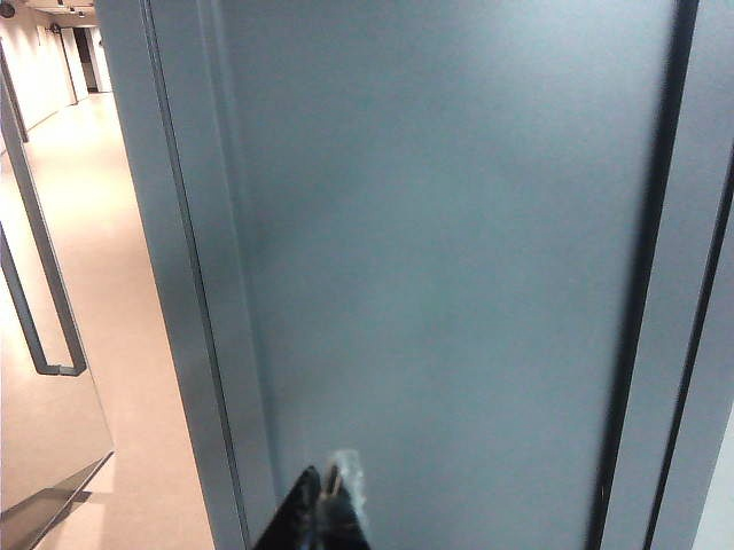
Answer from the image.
What's the camera's distance to the spot at (248, 492)? Answer: Estimated at 352 mm.
Could you estimate how far the spot at (103, 133) is from the camera? Answer: Maybe 4714 mm.
what is distance of the spot at (380, 158) to the camera Answer: Somewhere near 260 mm.
Check whether the spot at (88, 186) lies at a greater depth than the spot at (38, 409). Return a boolean. Answer: True
Is it the spot at (249, 484) or the spot at (326, 68) that's closer to the camera? Answer: It's the spot at (326, 68).
Judging from the image, how far is the spot at (88, 186) from the spot at (380, 158)? Answer: ~4266 mm
